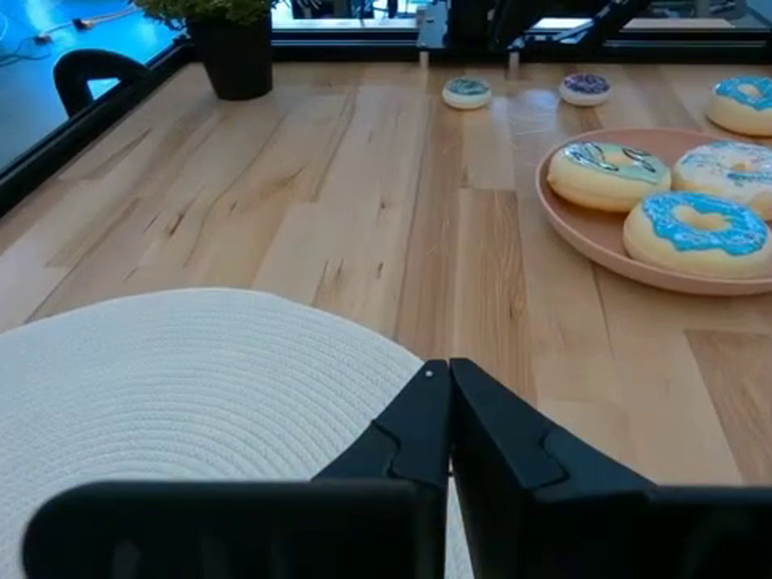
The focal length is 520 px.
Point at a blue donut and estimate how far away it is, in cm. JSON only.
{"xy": [742, 238], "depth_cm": 29.0}
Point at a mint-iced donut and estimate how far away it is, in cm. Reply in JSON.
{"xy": [759, 105], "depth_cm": 43.9}
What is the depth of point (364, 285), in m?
0.33
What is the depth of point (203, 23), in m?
0.50
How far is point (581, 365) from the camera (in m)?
0.28
